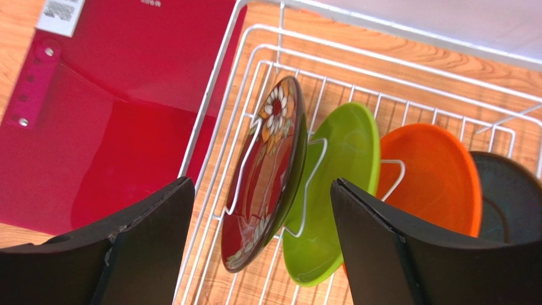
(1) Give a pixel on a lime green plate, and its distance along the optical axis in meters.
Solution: [350, 146], 0.209 m
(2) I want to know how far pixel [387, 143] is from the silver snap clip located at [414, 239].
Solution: Not in view.
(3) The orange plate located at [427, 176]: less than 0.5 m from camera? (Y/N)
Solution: Y.
